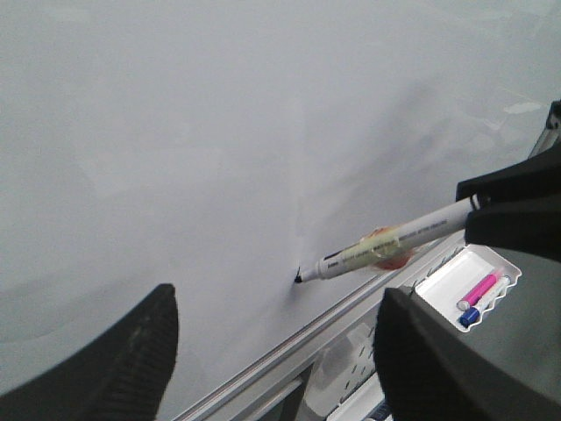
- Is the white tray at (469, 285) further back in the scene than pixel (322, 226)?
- yep
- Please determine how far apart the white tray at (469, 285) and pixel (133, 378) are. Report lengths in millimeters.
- That's roughly 674 millimeters.
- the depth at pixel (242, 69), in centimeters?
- 17 centimeters or so.
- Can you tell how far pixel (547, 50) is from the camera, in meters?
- The camera is 0.44 meters from pixel (547, 50).
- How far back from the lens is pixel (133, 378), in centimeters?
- Looks like 8 centimeters.
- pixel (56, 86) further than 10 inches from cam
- nope
